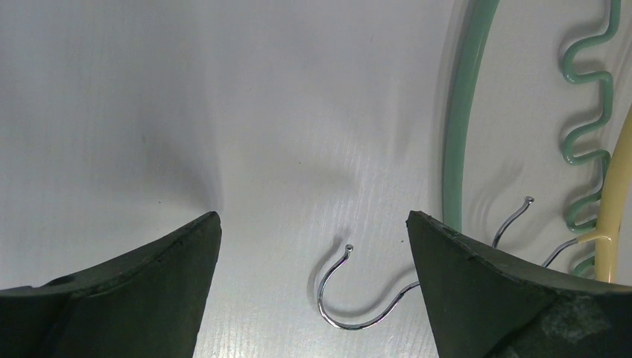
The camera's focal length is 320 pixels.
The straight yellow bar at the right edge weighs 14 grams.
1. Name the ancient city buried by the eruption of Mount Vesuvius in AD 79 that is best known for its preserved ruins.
Pompeii
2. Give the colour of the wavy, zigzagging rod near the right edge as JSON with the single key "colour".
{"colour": "green"}
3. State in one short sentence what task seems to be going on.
The open gripper seems to be positioned near some hooked wire, perhaps to grasp it, though the exact task isn't clear.
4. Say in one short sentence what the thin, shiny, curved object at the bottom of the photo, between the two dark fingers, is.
It is a bent metal hook with a small rounded tip.
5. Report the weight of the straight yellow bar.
14 grams
